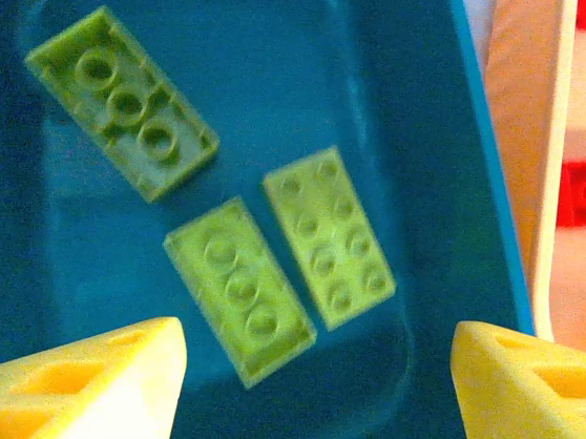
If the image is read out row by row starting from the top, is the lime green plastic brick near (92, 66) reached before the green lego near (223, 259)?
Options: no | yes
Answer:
yes
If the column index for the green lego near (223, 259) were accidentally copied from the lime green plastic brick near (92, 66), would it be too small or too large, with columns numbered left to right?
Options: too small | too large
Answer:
too small
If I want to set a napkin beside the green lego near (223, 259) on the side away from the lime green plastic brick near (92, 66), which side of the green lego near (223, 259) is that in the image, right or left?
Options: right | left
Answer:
right
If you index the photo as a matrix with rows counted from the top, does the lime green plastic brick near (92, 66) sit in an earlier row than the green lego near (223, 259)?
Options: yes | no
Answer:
yes
